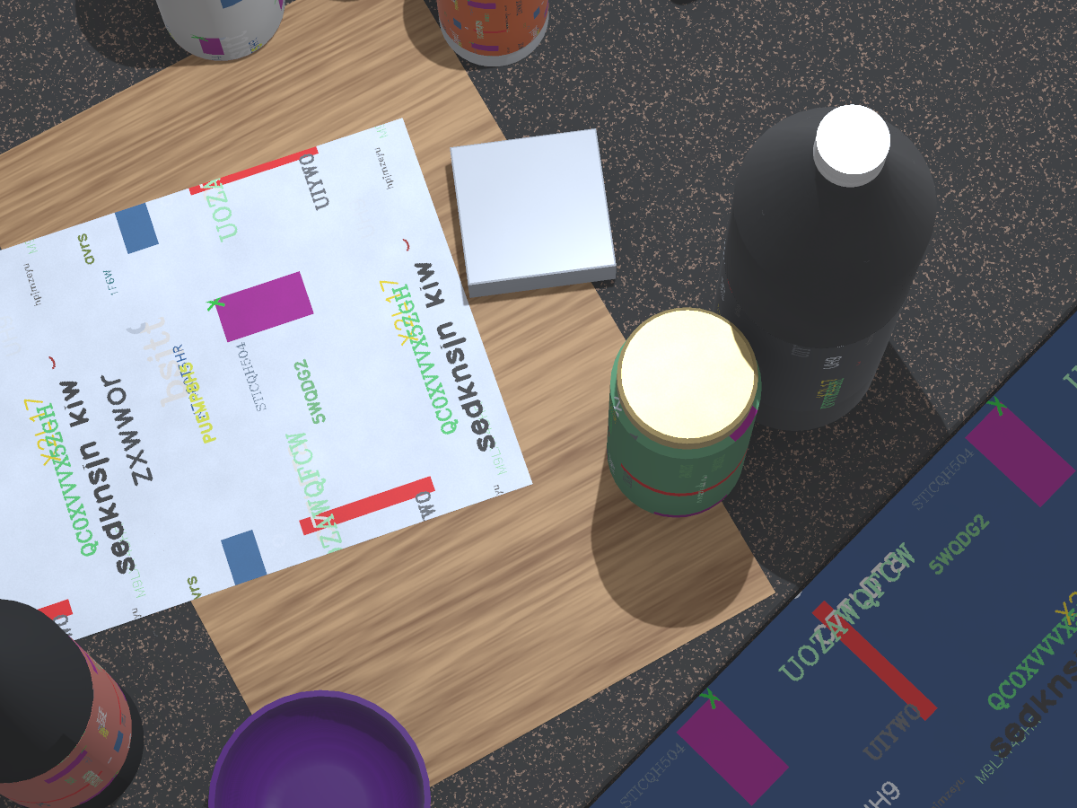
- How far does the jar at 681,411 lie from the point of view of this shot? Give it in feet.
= 4.1
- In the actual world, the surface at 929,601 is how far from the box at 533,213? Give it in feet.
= 2.9
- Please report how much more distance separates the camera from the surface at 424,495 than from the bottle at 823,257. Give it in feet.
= 0.8
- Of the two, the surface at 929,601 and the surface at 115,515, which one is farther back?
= surface at 929,601
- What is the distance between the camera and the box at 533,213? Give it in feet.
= 4.6
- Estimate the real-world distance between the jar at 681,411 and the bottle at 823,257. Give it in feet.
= 0.4
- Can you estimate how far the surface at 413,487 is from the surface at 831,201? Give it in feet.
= 1.1
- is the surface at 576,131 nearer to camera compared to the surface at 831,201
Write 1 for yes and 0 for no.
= 0
